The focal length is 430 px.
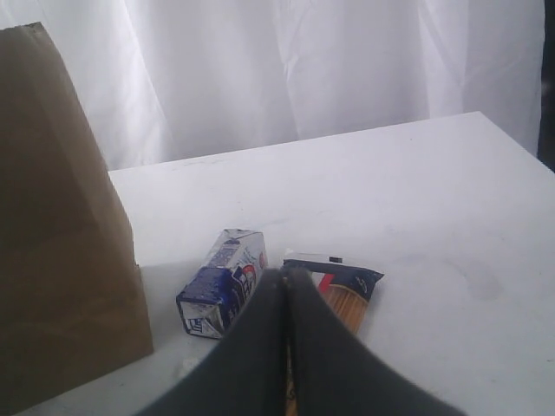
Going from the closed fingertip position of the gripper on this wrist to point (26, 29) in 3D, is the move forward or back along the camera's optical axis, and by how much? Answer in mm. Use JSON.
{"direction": "forward", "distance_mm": 114}

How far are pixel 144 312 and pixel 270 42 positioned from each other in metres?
0.526

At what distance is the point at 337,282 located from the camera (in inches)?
14.37

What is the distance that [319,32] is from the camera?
2.350ft

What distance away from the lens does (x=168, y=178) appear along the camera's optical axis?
0.715 metres

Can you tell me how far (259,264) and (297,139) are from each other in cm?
44.4

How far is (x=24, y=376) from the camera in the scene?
0.331m

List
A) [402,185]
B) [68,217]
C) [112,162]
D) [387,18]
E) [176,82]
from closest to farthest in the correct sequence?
[68,217] < [402,185] < [387,18] < [176,82] < [112,162]

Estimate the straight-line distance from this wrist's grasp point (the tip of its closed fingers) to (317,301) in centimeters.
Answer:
2.7

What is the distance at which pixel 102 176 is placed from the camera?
1.001 ft

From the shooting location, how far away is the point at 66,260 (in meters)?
0.297

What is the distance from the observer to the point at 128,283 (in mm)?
330

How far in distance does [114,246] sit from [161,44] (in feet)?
1.730

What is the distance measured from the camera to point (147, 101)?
0.802 meters

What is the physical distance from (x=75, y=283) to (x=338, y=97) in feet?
1.886

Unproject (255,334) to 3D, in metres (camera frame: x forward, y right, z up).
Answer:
(0.083, -0.004, -0.028)

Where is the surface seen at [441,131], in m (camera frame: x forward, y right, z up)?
(0.656, 0.252, 0.090)

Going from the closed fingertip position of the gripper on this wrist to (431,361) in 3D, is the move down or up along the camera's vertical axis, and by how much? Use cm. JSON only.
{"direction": "down", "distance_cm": 8.9}

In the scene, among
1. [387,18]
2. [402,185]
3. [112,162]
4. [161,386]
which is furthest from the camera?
[112,162]

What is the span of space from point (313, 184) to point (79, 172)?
0.356 m

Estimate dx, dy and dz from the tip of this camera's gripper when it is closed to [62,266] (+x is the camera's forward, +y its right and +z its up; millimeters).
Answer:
(178, -149, -19)

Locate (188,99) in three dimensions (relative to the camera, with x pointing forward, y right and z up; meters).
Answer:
(0.787, -0.161, 0.167)

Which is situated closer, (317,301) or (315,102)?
(317,301)

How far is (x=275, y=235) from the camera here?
1.612 ft

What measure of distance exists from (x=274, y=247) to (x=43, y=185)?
0.842 ft

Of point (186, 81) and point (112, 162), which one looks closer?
point (186, 81)

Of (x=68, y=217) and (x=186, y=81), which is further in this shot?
(x=186, y=81)
